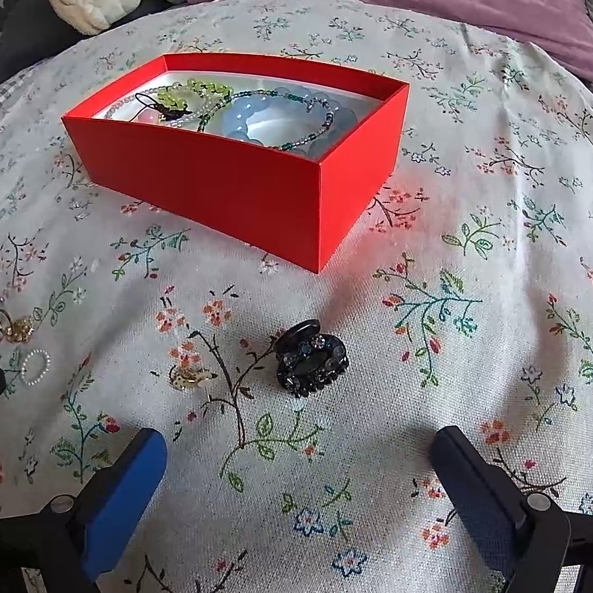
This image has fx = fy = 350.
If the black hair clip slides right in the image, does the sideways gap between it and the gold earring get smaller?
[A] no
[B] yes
[A] no
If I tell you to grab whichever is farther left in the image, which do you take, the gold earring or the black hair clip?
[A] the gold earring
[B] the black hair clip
[A] the gold earring
